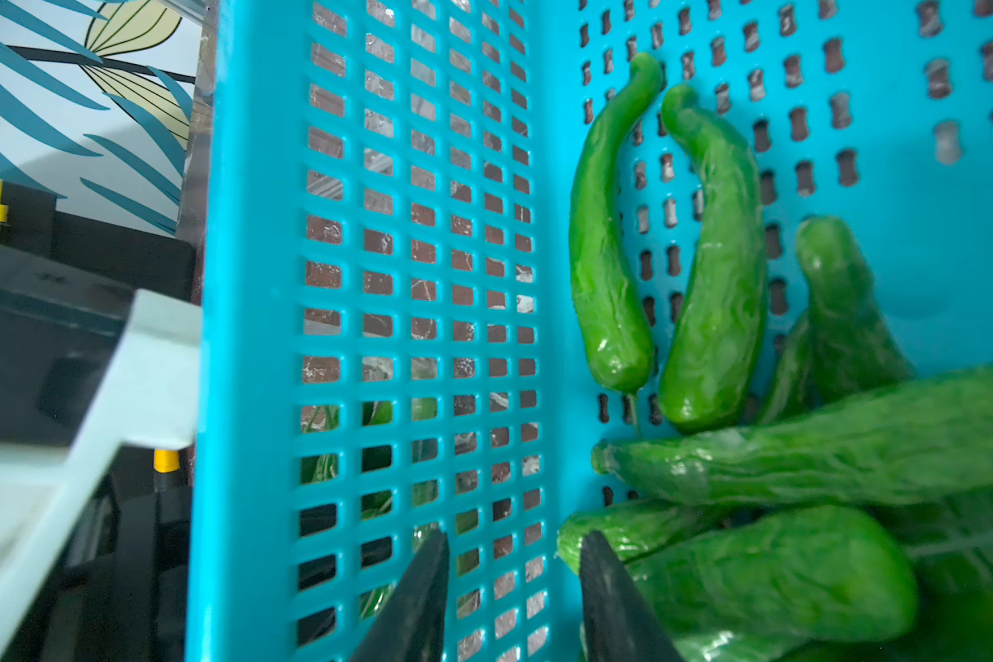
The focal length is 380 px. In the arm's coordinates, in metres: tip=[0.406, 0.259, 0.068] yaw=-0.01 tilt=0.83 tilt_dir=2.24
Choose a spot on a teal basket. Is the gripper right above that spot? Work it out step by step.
Teal basket: pixel (402, 120)
Spot straight below the gripper: (599, 500)
Gap right in the picture ≈ -0.032 m
Gap up in the picture ≈ 0.114 m
Picture right, in the arm's axes = (cos(yaw), sin(yaw)) = (cos(-0.01), sin(-0.01)) = (1.000, -0.010)
Picture up, in the arm's axes = (-sin(yaw), cos(yaw)) = (0.010, 1.000)
Move = gap right × picture right + gap up × picture up = -0.032 × (1.000, -0.010) + 0.114 × (0.010, 1.000) = (-0.031, 0.114) m
Goal = tip + move = (0.406, 0.259) + (-0.031, 0.114) = (0.375, 0.373) m
Distance to move = √((-0.031)² + 0.114²) = 0.118 m
Lined up (within 0.02 m)? 0.118 ≥ 0.02, so no
